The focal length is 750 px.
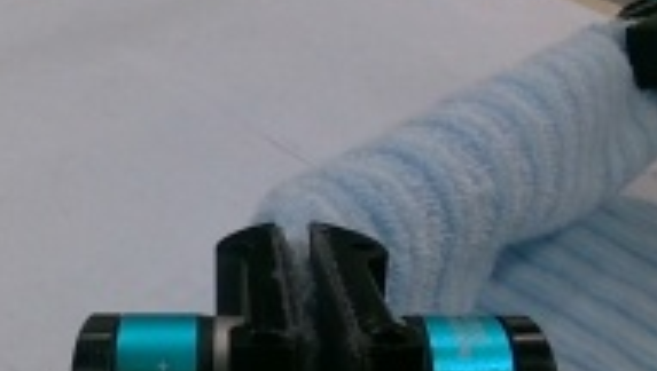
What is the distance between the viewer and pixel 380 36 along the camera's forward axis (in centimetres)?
41.5

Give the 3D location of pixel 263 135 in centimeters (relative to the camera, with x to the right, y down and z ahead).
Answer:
(-2.7, -2.0, 30.2)

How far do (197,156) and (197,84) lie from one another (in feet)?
0.182

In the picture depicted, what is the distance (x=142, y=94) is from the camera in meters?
0.303

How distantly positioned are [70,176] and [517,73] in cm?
14.8

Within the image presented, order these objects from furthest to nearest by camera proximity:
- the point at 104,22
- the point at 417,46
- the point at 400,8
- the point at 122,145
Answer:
the point at 400,8 → the point at 417,46 → the point at 104,22 → the point at 122,145

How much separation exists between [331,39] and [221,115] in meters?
0.110

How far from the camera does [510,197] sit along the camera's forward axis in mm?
215

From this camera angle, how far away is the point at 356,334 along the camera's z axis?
8.0 cm

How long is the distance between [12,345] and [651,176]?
11.55 inches

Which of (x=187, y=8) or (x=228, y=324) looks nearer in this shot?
(x=228, y=324)

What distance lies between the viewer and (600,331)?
260mm

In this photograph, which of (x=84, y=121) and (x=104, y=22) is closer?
(x=84, y=121)

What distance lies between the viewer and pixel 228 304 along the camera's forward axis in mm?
97

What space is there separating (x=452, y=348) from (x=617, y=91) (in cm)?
20.6

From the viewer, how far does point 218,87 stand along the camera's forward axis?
32.3cm

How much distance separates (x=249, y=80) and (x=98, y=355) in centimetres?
26.5

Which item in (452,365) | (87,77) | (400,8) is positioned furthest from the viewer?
(400,8)

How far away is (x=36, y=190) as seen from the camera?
23.7cm

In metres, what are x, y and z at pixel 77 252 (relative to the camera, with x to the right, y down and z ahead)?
(-0.076, 0.020, 0.219)

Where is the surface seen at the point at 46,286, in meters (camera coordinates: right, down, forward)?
(-0.081, 0.029, 0.204)

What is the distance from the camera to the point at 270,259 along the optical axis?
0.098 metres

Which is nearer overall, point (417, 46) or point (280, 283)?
point (280, 283)
